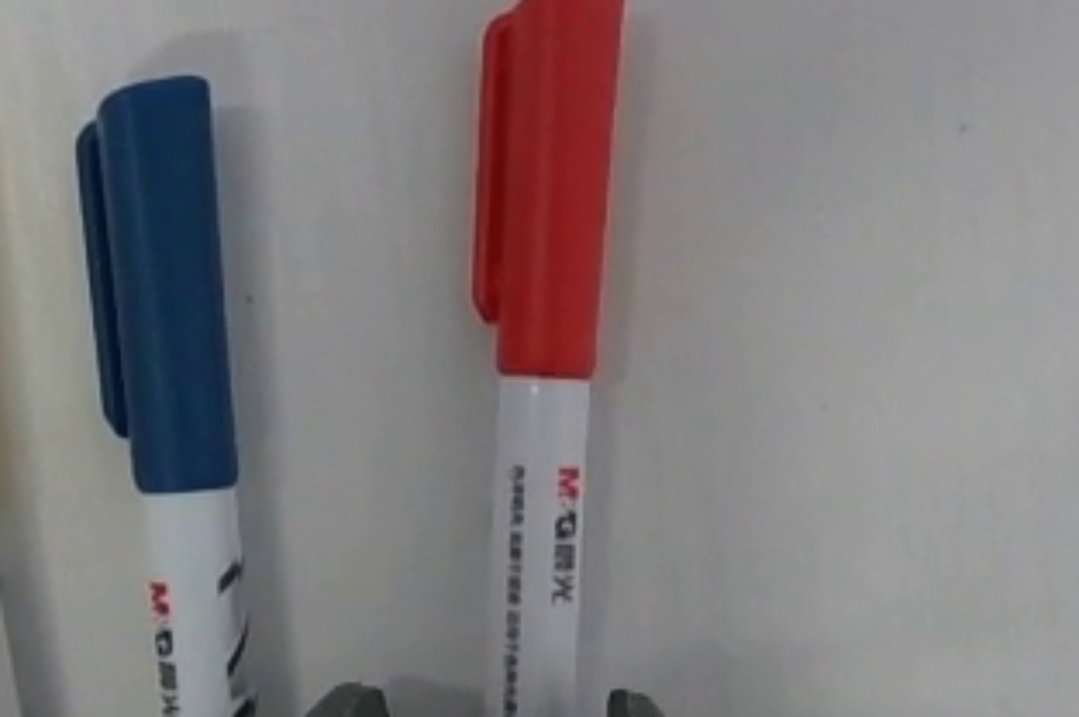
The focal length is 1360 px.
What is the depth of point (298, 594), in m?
0.152
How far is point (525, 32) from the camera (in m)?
0.141
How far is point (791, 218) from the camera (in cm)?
15.6
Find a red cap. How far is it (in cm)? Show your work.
Position in the image: (549, 49)
Edges: (477, 171), (608, 181)
Size in the image = sqrt((608 - 477)^2 + (181 - 171)^2) = 131 px
Real size: about 1.4 cm
Distance = focal length * real size / size in the image = 1360 * 1.4 / 131 = 14.5 cm
